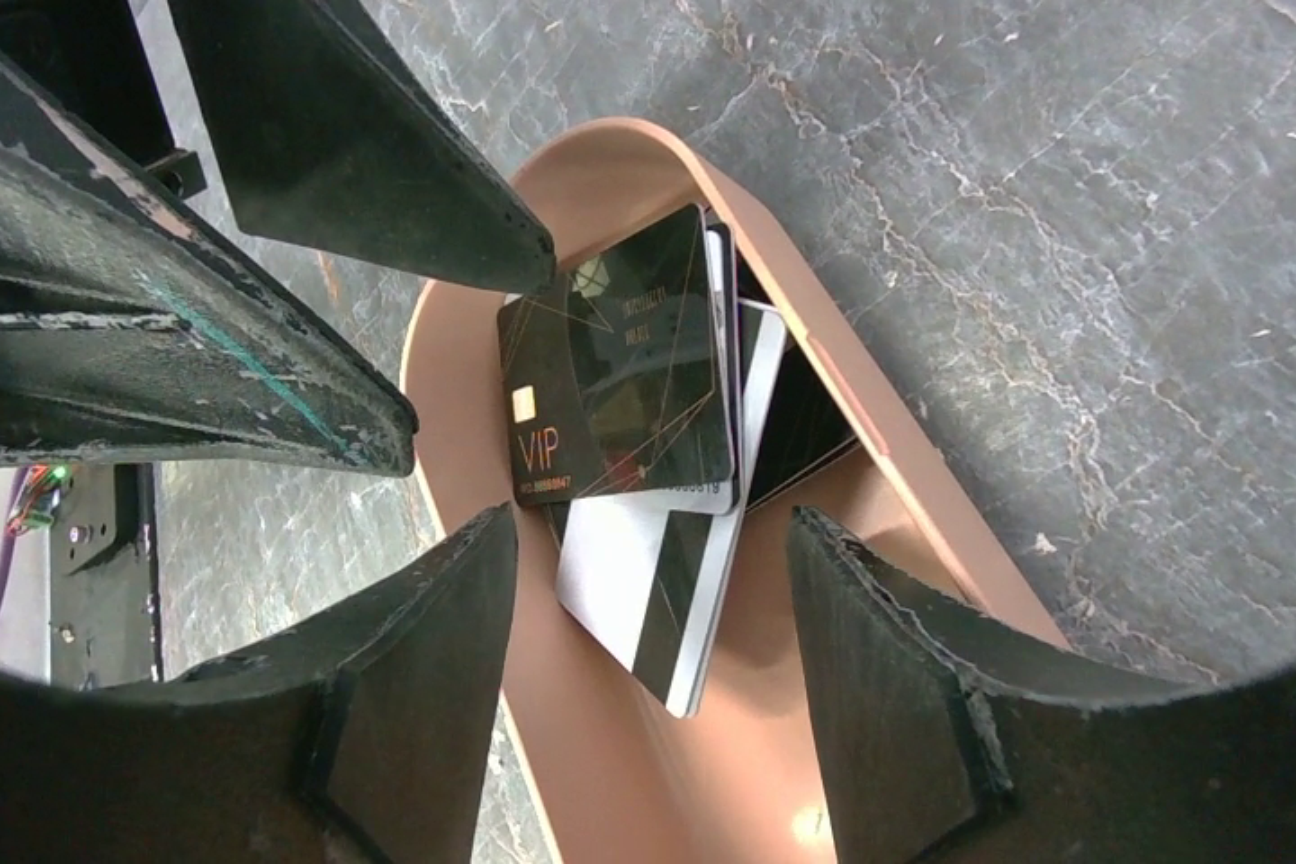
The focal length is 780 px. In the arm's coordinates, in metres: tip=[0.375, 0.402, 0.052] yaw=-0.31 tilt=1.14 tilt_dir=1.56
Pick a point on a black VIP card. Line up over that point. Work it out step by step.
Black VIP card: at (607, 341)
Where the gripper would land: (687, 524)
Gap right in the picture: about -0.019 m
Gap up in the picture: about 0.041 m
Picture right, in the arm's axes = (cos(yaw), sin(yaw)) = (cos(-0.31), sin(-0.31)) = (0.952, -0.305)
Picture up, in the arm's axes = (-sin(yaw), cos(yaw)) = (0.305, 0.952)
Move = gap right * picture right + gap up * picture up = -0.019 * (0.952, -0.305) + 0.041 * (0.305, 0.952) = (-0.006, 0.045) m
Goal = tip + move = (0.375, 0.402) + (-0.006, 0.045) = (0.369, 0.447) m
Distance to move = sqrt((-0.006)^2 + 0.045^2) = 0.045 m
Already lined up (within 0.02 m)? 0.045 >= 0.02, so no
